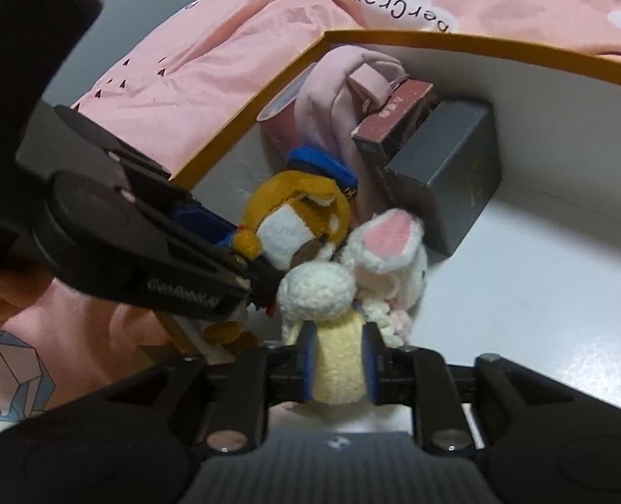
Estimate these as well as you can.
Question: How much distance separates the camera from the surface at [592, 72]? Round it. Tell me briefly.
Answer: Looking through the camera, the surface at [592, 72] is about 13 cm away.

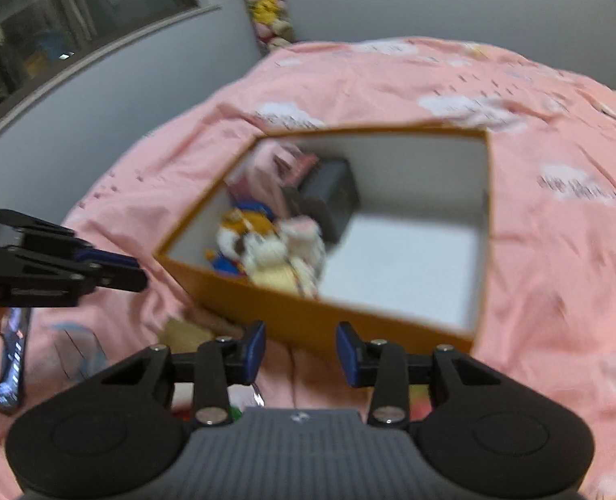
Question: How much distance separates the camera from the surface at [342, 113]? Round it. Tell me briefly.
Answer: Looking through the camera, the surface at [342, 113] is about 55 cm away.

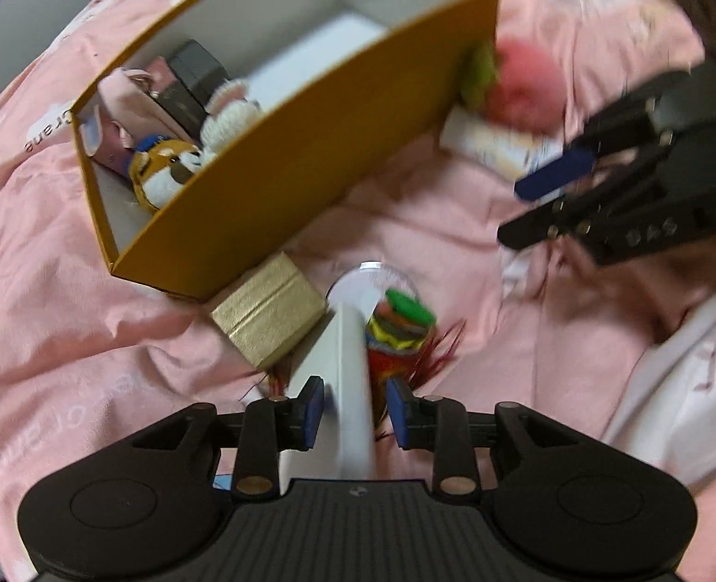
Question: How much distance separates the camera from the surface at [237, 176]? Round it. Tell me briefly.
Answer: Looking through the camera, the surface at [237, 176] is about 17 cm away.

